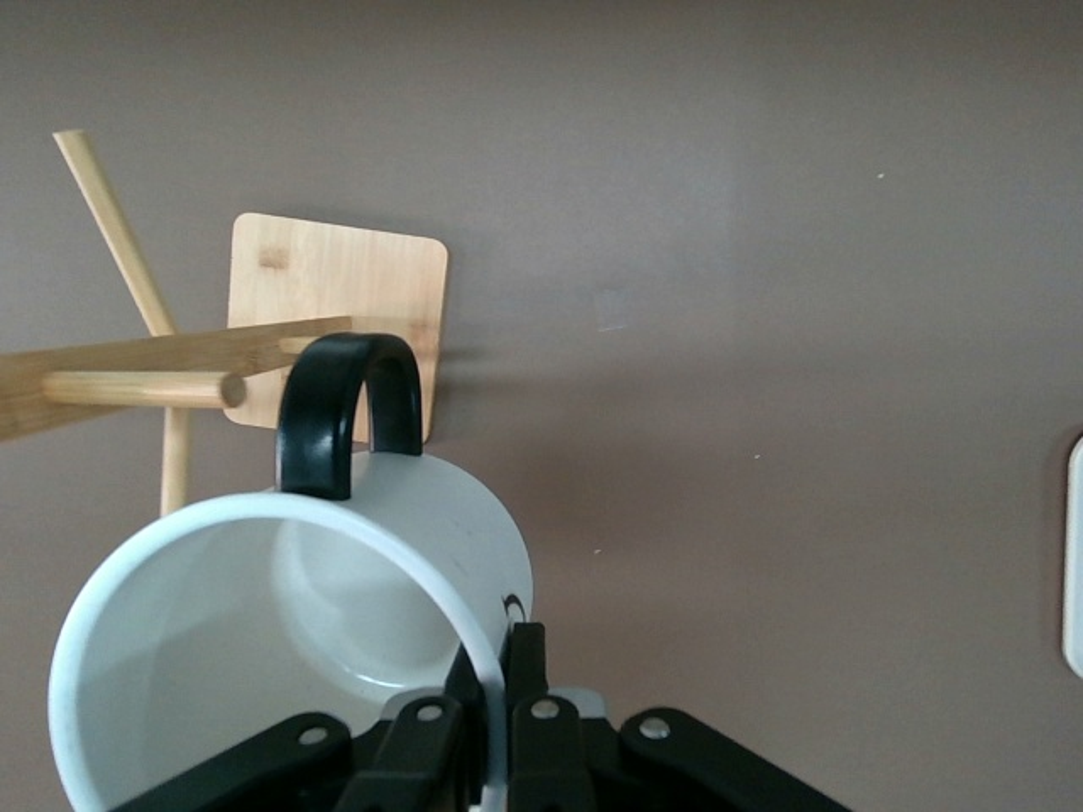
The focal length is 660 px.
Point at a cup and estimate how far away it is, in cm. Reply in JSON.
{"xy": [329, 592], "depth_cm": 19.4}
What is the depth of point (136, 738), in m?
0.15
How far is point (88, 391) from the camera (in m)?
0.19
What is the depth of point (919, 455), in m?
0.51
